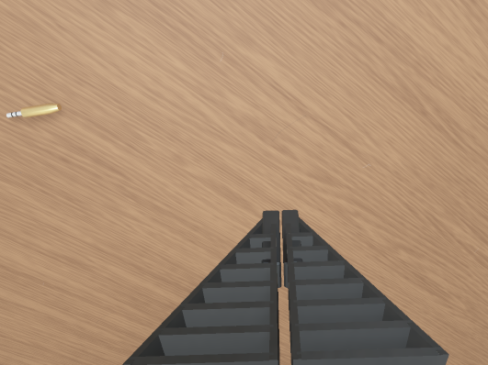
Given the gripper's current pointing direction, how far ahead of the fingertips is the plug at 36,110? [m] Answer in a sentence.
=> The remaining forward travel before the fingers are even with the plug at 36,110 is 0.171 metres.
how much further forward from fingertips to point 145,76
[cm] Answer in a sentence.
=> The remaining forward travel before the fingers are even with point 145,76 is 17.9 centimetres.
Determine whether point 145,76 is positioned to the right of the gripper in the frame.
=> No.
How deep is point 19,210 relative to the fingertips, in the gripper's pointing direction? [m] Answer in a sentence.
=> The approach depth from the fingertips to point 19,210 is about 0.177 metres.
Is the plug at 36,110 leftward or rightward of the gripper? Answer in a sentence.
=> Relative to the end effector, the plug at 36,110 falls on the left.
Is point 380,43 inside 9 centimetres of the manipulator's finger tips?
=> No.
